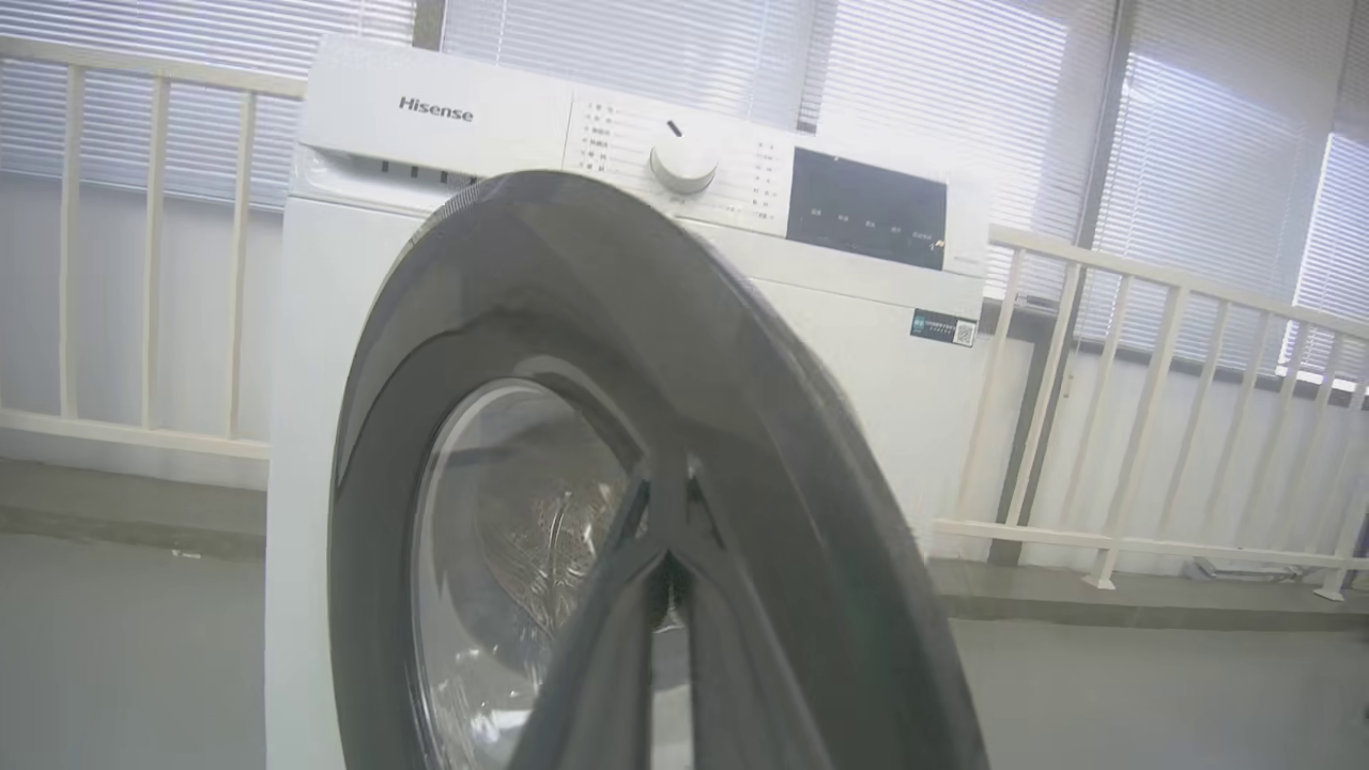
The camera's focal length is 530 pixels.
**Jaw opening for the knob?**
Roughly 5.1 centimeters

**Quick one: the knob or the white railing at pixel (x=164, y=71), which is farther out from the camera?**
The white railing

